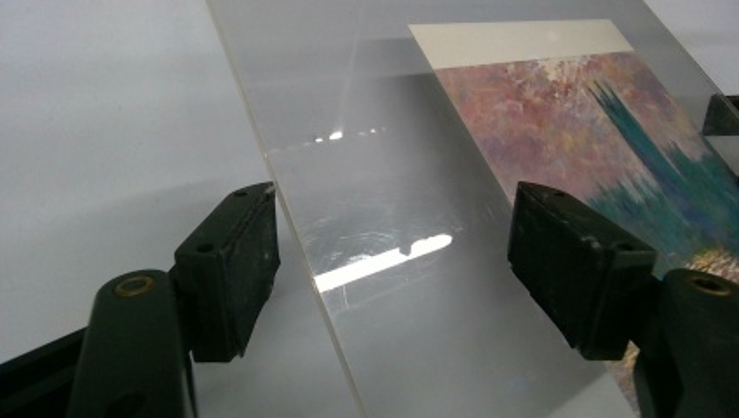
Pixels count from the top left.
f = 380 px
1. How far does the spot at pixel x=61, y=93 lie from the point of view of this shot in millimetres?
around 112 mm
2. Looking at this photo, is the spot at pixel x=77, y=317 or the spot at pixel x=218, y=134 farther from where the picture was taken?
the spot at pixel x=218, y=134
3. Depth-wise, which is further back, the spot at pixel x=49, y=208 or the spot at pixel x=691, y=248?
the spot at pixel x=691, y=248
